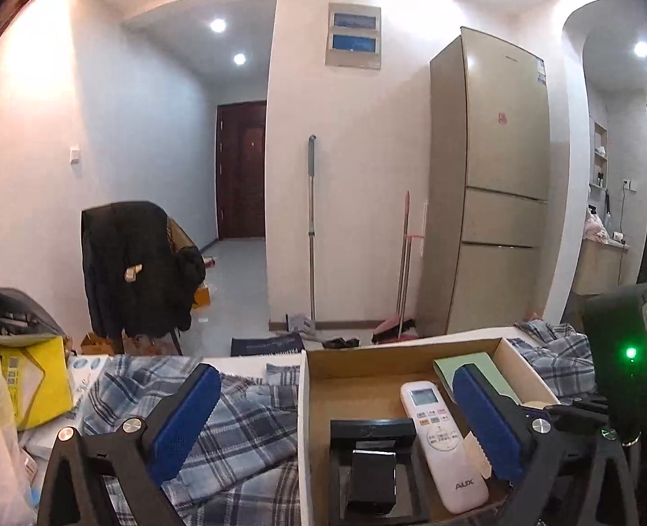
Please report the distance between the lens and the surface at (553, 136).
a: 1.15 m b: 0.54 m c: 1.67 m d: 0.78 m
a
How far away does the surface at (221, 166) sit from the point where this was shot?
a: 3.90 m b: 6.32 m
a
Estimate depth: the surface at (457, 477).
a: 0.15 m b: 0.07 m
a
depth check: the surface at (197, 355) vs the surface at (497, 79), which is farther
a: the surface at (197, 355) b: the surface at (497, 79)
a
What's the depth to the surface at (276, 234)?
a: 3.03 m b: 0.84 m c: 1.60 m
c
